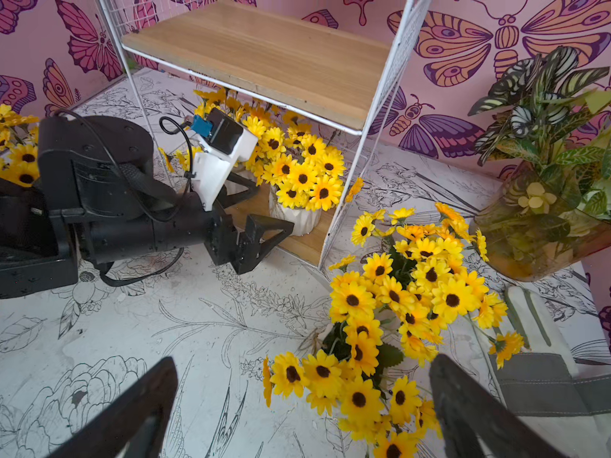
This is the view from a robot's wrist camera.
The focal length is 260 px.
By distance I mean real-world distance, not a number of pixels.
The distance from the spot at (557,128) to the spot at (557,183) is 8 cm.
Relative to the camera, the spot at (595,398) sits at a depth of 34 cm.
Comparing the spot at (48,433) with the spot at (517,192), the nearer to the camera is the spot at (48,433).
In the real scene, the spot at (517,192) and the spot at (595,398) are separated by 27 cm, point to point.
